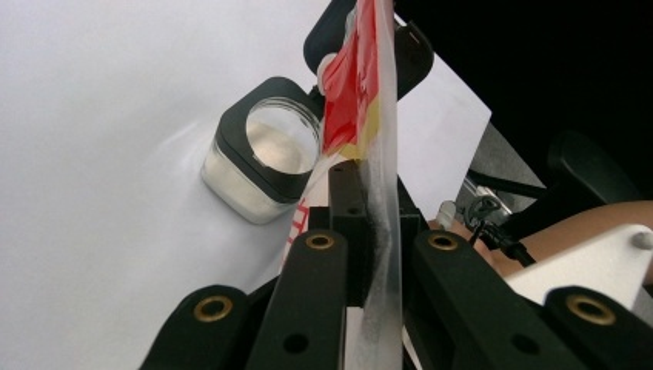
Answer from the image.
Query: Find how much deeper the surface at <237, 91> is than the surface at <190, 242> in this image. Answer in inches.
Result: 2.3 inches.
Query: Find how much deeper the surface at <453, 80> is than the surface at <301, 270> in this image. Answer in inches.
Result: 15.6 inches.
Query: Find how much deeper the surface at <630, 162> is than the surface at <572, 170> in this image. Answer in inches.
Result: 23.3 inches.
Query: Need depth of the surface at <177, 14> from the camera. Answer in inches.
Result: 12.0 inches.
